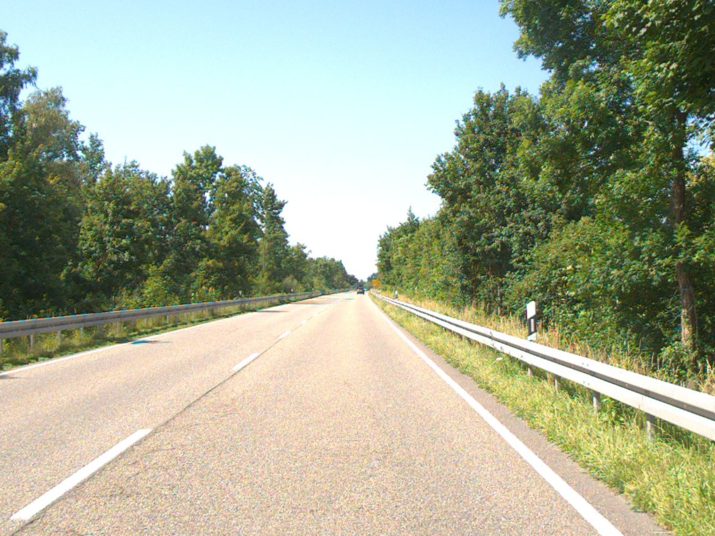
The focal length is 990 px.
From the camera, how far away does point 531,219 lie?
4197 cm

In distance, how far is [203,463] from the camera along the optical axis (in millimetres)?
8661

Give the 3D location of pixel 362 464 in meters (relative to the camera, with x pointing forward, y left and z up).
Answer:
(8.66, -0.05, -1.66)

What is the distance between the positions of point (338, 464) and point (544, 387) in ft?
16.4

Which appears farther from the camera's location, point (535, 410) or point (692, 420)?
point (535, 410)

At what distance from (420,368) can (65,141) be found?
59270 mm

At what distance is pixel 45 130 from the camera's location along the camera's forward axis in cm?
7058

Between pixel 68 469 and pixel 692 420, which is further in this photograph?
pixel 68 469

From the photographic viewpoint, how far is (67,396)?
14.0 m

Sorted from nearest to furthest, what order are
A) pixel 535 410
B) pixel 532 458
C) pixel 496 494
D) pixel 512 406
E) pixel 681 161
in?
pixel 496 494, pixel 532 458, pixel 535 410, pixel 512 406, pixel 681 161

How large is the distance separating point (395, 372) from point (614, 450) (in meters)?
10.1

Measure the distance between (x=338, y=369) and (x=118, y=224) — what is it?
3150cm

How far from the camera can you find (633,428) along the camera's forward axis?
9.00 metres

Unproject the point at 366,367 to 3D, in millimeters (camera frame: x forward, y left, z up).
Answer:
(19442, -179, -1878)

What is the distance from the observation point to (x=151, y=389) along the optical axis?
1485 cm

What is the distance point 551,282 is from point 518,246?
765 cm

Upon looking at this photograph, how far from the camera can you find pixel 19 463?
8.58 meters

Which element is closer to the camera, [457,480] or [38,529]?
[38,529]

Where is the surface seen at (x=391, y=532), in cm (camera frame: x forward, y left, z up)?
(625, -21, -161)

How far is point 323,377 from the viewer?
17186 millimetres

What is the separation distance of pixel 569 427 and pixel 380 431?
2112 millimetres

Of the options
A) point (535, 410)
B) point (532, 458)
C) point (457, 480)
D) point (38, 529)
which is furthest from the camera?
point (535, 410)

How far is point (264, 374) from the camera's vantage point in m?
17.8
